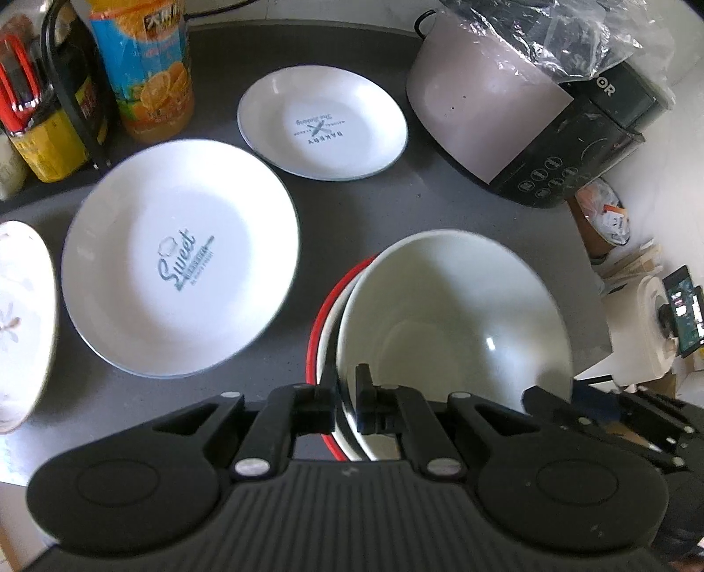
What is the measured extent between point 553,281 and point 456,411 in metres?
0.35

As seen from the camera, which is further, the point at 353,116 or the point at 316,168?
the point at 353,116

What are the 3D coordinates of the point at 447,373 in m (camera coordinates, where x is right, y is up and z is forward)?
(0.064, -0.052, 0.202)

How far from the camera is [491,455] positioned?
6.1 cm

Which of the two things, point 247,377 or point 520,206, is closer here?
point 247,377

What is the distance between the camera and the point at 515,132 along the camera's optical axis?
0.25m

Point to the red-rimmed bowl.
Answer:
(318, 317)

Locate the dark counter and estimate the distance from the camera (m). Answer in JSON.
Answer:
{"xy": [374, 207], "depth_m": 0.314}

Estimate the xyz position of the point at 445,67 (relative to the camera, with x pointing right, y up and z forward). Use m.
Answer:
(0.097, 0.226, 0.260)

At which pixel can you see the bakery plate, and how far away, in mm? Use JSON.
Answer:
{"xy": [321, 121], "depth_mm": 323}

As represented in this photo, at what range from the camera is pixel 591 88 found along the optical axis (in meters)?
0.16

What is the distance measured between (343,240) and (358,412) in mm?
213

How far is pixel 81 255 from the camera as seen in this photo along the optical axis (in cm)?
20.5

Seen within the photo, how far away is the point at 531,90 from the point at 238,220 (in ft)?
0.92

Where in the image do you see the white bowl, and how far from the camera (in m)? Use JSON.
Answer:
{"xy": [453, 308], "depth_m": 0.203}

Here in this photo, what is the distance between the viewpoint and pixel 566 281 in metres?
0.36

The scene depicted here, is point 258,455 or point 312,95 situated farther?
point 312,95

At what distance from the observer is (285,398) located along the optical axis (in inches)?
3.63

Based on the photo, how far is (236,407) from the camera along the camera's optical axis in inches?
3.35

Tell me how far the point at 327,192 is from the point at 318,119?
0.10 m

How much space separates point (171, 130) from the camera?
27.2cm
